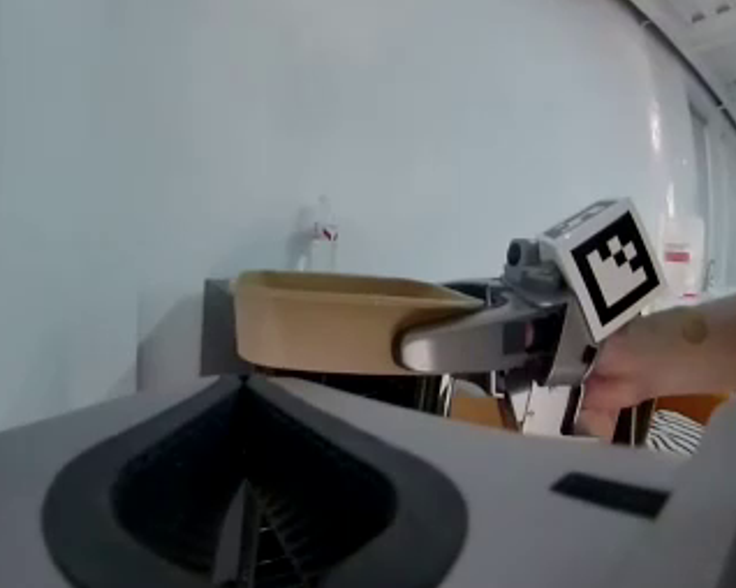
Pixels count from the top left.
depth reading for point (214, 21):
678mm
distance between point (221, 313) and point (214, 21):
772mm
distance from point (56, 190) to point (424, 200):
1016mm
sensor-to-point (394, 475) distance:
69mm
